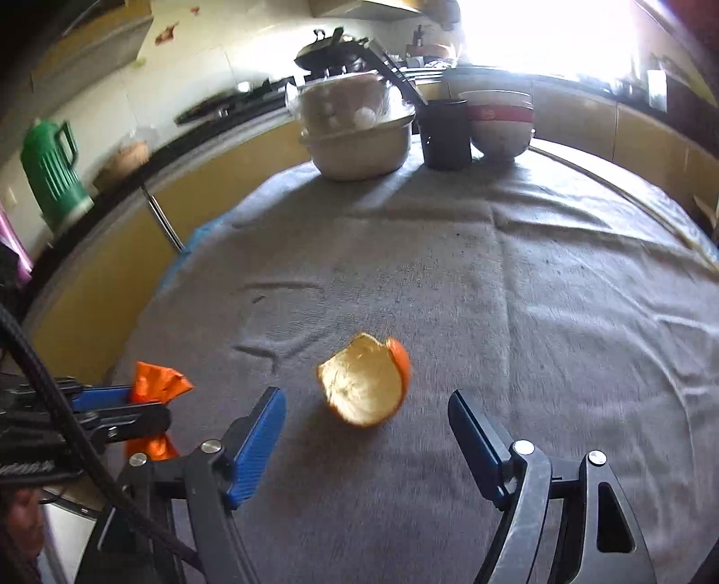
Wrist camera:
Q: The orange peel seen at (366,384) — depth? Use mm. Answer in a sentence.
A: The orange peel seen at (366,384) lies at roughly 130 millimeters from the camera.
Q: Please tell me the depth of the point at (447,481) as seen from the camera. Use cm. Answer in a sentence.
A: From the viewpoint of this photo, the point at (447,481) is 11.5 centimeters away.
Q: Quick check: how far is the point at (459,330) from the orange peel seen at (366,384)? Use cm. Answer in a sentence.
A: The real-world distance between the point at (459,330) and the orange peel seen at (366,384) is approximately 7.7 centimeters.
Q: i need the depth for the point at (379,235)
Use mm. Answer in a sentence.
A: The point at (379,235) appears at a camera distance of 260 millimeters.
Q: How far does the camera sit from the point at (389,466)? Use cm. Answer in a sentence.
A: The camera is separated from the point at (389,466) by 12.7 centimeters.
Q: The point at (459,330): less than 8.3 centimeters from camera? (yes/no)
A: no
